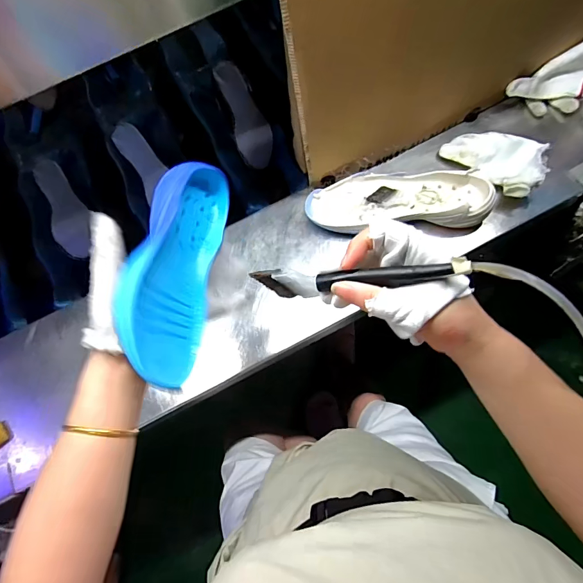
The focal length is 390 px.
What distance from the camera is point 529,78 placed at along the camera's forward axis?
2.174 ft

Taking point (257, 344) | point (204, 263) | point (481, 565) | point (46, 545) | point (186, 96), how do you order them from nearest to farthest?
point (481, 565), point (46, 545), point (204, 263), point (257, 344), point (186, 96)

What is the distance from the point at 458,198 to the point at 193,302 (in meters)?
0.460

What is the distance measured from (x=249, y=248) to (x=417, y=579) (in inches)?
20.07

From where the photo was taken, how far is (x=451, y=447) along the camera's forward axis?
1173 mm

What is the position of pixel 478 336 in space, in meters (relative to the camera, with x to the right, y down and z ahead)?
(0.134, 0.033, 0.277)

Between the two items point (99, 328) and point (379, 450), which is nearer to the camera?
point (99, 328)

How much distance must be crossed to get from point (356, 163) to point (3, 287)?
0.700 metres

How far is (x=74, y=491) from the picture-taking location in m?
0.317

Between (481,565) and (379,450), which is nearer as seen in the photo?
(481,565)

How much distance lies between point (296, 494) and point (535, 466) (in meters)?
0.235

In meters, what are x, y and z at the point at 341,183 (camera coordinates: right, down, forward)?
(0.085, -0.182, 0.654)

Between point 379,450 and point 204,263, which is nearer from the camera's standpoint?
point 204,263

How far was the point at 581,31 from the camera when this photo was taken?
2.135 ft

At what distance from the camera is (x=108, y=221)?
355 mm

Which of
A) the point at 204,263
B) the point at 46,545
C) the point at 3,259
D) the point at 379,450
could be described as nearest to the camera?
the point at 46,545

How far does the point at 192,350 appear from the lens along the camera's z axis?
38.4 centimetres

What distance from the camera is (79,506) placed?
31.5 cm

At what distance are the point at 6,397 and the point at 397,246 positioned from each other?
2.173 feet

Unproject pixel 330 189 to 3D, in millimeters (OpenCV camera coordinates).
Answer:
(66, -173, 654)

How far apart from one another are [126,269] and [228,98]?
0.537 m

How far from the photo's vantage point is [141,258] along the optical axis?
354 mm

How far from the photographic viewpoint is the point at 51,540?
0.983ft
